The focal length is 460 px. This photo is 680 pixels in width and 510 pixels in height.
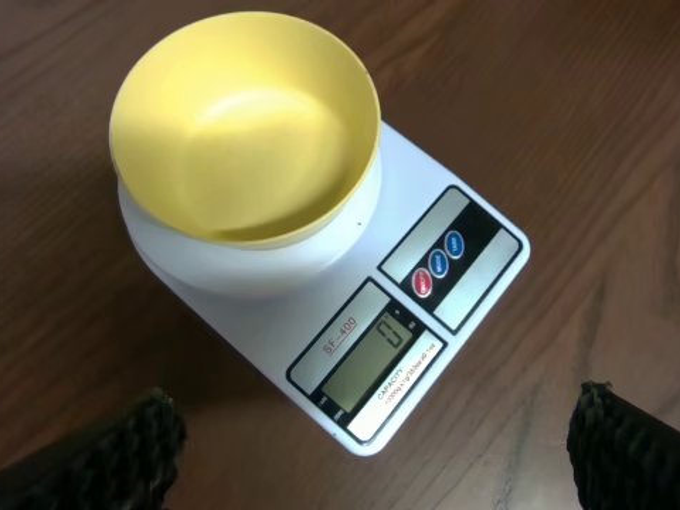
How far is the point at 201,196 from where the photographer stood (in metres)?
0.244

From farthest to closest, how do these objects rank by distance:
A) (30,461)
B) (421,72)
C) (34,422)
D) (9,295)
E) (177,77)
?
(421,72) → (9,295) → (34,422) → (177,77) → (30,461)

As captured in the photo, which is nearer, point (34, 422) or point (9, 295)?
point (34, 422)

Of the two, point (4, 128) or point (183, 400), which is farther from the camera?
point (4, 128)

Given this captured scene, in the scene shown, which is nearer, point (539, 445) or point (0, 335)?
point (539, 445)

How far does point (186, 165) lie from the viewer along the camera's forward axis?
0.247 meters

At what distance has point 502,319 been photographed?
25.8 cm

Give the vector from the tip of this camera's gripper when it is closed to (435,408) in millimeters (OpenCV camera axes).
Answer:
(44, 49, 151)

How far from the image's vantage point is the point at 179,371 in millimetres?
259

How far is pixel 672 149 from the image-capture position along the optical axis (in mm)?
287

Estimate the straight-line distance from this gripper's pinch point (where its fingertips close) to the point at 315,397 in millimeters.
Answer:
144

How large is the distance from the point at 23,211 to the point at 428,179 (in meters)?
0.245

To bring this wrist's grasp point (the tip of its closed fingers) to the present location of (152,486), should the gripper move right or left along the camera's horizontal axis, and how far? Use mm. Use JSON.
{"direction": "left", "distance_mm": 45}

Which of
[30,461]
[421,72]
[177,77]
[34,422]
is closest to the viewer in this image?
[30,461]

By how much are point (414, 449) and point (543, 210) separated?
162mm

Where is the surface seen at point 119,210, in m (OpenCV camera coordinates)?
(-0.133, -0.027, 0.291)

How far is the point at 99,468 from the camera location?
81mm

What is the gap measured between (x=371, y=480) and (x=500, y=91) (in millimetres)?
257

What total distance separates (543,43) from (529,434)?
26.5 cm

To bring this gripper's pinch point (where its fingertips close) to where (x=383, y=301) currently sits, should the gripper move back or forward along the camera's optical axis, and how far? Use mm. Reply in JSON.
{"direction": "forward", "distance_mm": 150}

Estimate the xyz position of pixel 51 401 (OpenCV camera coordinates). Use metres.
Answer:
(-0.153, 0.078, 0.258)

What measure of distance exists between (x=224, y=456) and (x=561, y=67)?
32.8 centimetres

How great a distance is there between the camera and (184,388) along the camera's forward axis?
0.256 meters

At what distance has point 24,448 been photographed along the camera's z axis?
25.2cm

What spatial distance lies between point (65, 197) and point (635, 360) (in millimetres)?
352

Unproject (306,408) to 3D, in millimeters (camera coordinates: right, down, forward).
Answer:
(-16, 77, 231)

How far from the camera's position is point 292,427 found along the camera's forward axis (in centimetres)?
24.7
